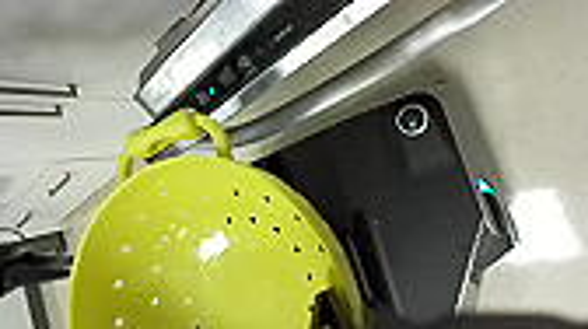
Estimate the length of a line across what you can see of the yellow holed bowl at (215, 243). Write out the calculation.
Actual size ≈ 12.4 cm
Endpoints: (82, 243), (337, 243)
Size in pixels = 337 - 82 = 255 px
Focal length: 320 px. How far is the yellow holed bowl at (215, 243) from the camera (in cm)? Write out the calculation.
Depth = focal length * actual size / size in pixels = 320 * 12.4 / 255 = 15.6 cm
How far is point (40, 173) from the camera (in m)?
1.239
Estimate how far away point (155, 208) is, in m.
0.163
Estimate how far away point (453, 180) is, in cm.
52.7
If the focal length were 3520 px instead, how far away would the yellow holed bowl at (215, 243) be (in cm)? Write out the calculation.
Depth = focal length * actual size / size in pixels = 3520 * 12.4 / 255 = 171.2 cm
